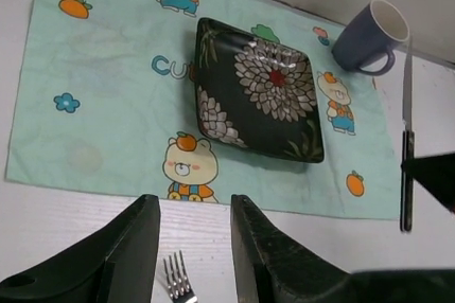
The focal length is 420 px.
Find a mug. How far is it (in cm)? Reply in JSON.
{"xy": [379, 29], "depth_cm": 62.0}
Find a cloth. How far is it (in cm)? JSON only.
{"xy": [105, 121], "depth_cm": 45.9}
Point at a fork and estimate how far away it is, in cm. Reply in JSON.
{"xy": [182, 296], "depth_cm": 41.7}
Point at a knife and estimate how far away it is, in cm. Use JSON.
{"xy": [407, 102], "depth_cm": 74.6}
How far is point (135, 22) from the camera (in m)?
0.54
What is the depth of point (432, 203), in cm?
66.7
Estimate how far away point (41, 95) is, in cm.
43.8
